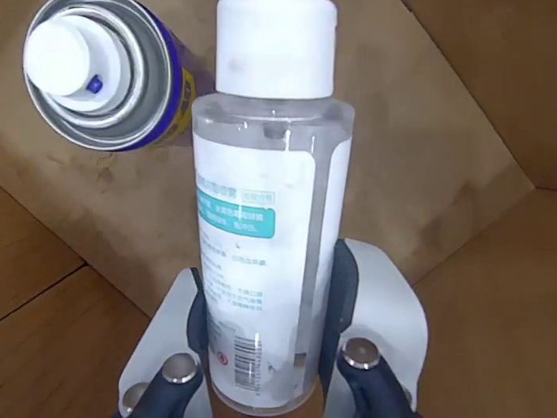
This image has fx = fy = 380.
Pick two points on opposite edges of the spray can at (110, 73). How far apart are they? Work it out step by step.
Real span ~ 4.5 cm
Edge pixels: (55, 129), (161, 23)
Apparent span = sqrt((161 - 55)**2 + (129 - 23)**2) = 150 px
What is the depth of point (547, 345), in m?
0.130
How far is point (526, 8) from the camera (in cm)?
10.8
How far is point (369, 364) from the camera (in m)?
0.080
